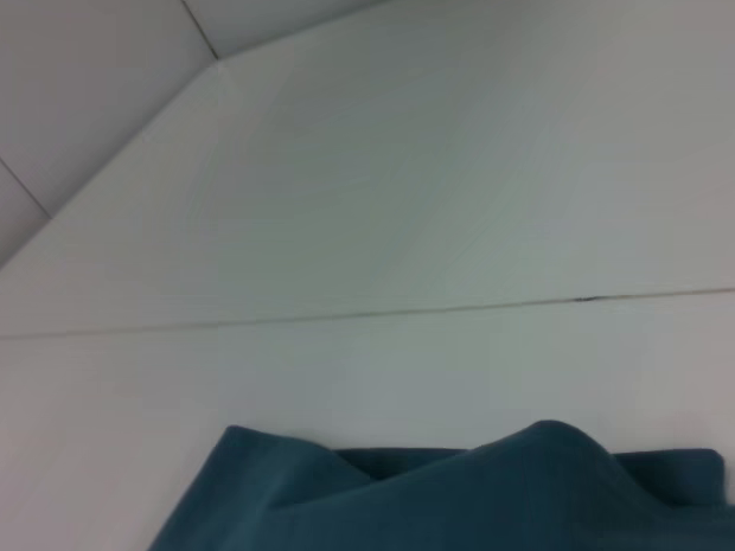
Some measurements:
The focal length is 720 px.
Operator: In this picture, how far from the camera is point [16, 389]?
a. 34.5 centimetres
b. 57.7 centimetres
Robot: b
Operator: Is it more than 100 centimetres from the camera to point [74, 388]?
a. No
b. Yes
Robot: a
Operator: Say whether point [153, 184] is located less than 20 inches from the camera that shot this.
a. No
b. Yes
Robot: a
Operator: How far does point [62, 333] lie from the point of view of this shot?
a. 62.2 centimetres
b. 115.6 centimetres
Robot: a
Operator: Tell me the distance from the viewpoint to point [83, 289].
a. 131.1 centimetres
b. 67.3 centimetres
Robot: b
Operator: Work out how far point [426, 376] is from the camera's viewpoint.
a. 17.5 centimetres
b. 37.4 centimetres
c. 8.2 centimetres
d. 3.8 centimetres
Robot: b
